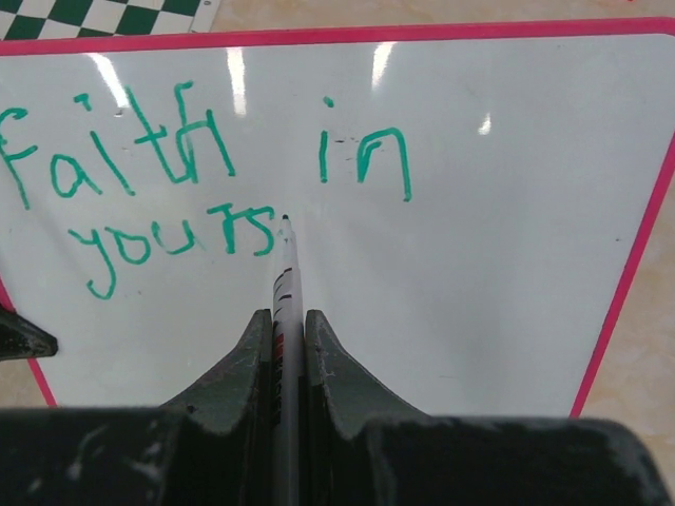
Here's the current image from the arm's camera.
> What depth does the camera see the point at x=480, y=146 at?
8.2 inches
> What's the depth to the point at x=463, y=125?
8.0 inches
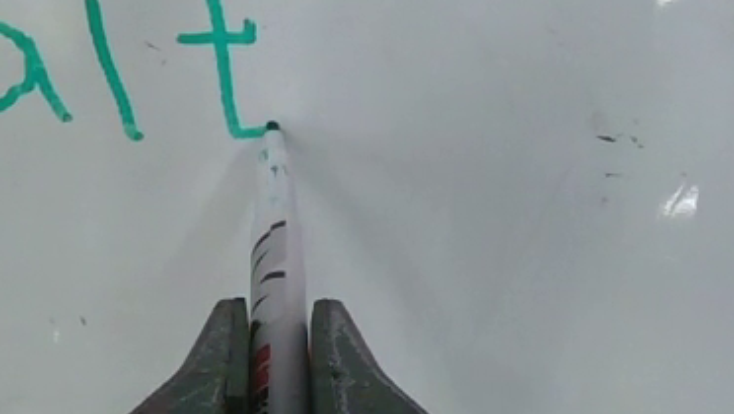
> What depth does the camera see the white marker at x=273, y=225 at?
6.7 inches
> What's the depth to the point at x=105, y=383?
9.3 inches
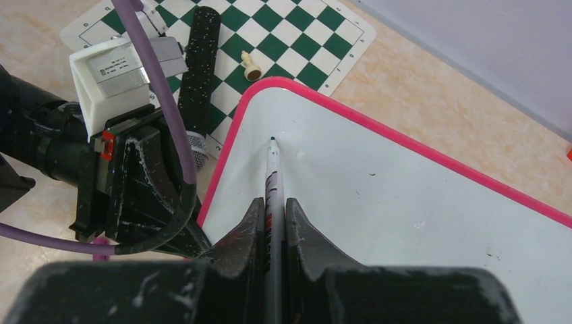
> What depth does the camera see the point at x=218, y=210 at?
8.9 inches
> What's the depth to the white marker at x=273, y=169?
6.5 inches
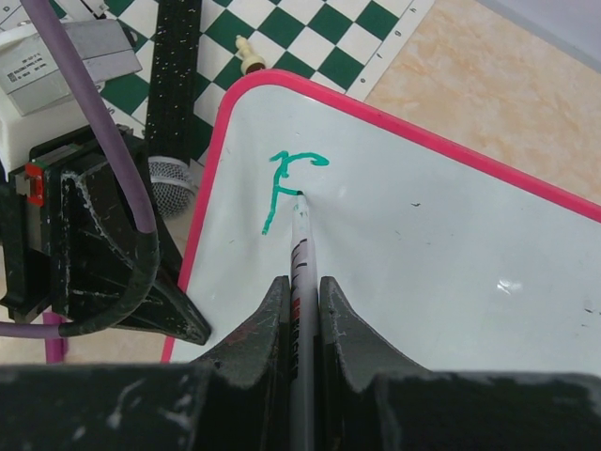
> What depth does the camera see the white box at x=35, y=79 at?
6.5 inches
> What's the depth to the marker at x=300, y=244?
6.3 inches
